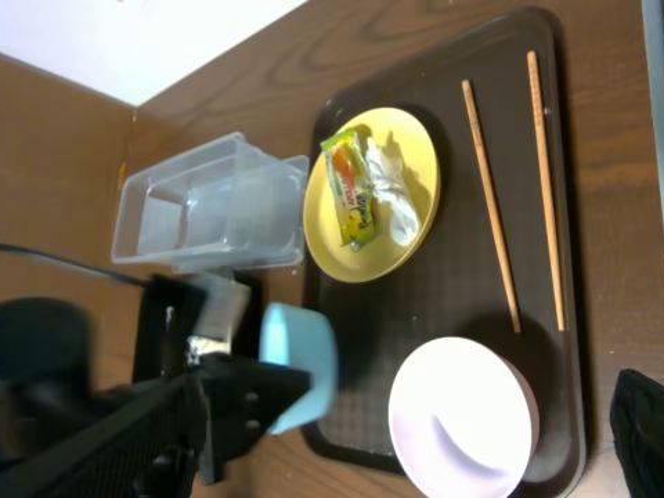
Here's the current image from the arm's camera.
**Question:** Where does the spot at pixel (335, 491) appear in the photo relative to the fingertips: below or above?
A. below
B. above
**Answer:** A

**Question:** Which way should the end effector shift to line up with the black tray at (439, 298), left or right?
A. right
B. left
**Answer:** A

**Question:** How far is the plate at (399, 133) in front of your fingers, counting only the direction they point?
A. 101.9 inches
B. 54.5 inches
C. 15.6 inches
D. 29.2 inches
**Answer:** C

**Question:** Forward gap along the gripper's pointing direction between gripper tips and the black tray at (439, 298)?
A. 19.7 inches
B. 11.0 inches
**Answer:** B

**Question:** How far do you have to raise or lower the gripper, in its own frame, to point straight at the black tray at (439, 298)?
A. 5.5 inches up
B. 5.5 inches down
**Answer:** B

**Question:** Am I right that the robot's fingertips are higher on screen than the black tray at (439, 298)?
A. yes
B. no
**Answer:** B

